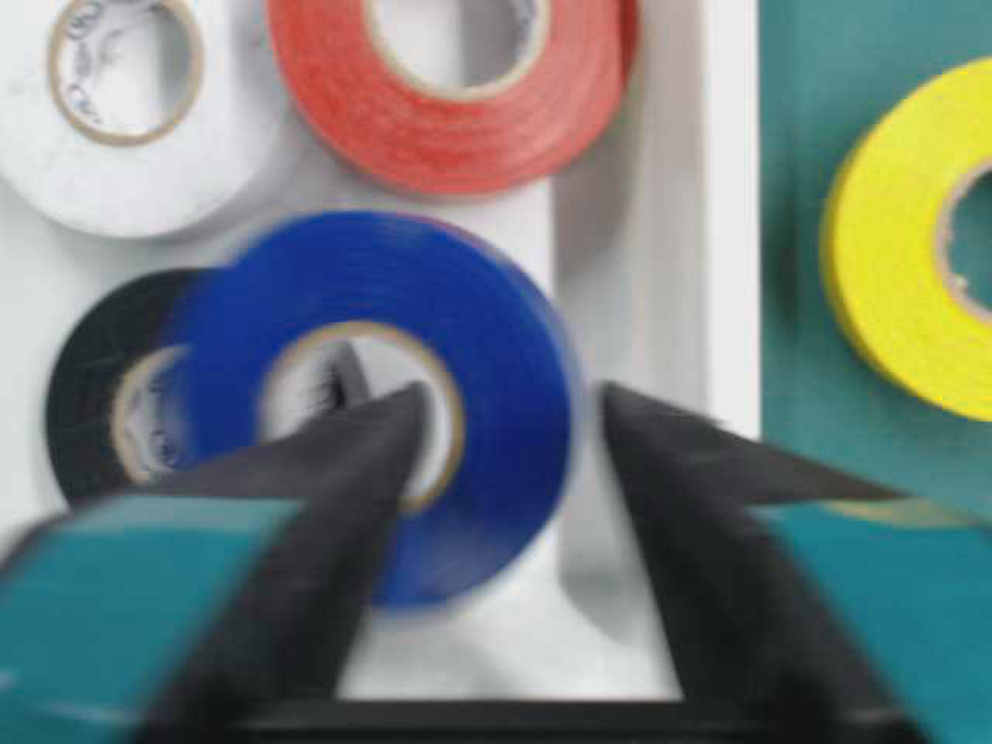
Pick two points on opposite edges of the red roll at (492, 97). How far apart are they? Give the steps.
Actual size ≈ 6.5 cm
Opposite edges: (295, 97), (622, 97)
Apparent size = 622 − 295 = 327 px
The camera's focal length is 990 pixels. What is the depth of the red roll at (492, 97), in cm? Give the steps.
Distance = focal length × actual size ÷ apparent size = 990 × 6.5 ÷ 327 = 19.7 cm
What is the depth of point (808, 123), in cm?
21.6
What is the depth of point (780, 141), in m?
0.217
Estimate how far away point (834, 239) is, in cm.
20.0
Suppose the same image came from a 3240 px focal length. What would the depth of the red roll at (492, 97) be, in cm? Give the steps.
Distance = focal length × actual size ÷ apparent size = 3240 × 6.5 ÷ 327 = 64.4 cm
